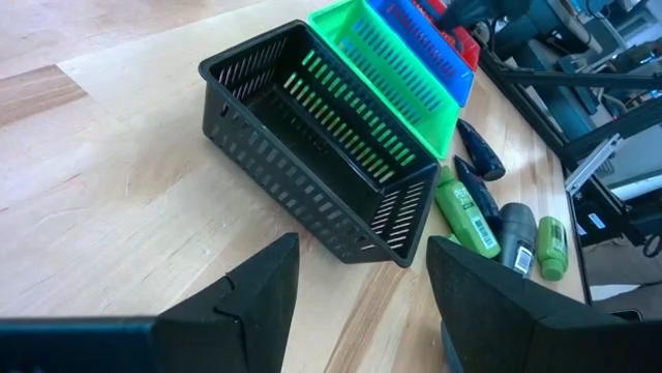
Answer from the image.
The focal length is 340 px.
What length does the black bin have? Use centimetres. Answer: 16.0
